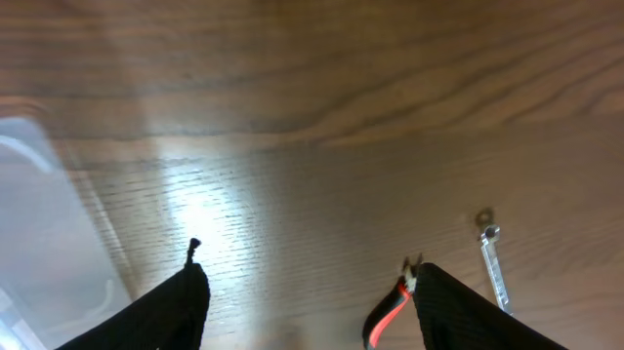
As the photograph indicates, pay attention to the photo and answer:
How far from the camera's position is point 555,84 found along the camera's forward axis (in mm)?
235

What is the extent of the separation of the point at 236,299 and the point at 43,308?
0.455 ft

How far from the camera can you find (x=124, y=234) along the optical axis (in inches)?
8.58

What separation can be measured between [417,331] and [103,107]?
34.5 cm

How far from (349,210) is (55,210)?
0.200m

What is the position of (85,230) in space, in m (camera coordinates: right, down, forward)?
(-0.153, 0.038, 0.211)

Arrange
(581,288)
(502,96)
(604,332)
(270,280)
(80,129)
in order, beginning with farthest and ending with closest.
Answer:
(604,332) → (581,288) → (270,280) → (502,96) → (80,129)

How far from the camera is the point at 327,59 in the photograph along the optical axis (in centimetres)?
19.5

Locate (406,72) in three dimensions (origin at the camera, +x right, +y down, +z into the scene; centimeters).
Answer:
(6.3, -6.8, 20.9)

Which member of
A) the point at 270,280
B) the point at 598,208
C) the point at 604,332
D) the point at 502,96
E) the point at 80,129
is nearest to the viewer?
the point at 80,129

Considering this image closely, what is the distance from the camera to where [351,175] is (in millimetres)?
234

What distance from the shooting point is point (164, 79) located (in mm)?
181

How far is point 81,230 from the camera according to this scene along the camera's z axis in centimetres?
21.0

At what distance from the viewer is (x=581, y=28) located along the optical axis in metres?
0.220

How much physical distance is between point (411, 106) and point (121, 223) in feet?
0.705

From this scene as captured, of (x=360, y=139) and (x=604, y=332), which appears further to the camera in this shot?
(x=604, y=332)

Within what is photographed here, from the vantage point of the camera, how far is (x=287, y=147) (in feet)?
0.705

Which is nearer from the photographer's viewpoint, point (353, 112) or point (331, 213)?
point (353, 112)

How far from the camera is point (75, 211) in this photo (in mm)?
204

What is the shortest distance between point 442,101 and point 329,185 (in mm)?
100

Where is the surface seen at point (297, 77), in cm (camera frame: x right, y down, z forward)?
(-0.9, -6.1, 19.6)

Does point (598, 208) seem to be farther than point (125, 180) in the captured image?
Yes

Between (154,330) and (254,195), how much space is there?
6.31 inches
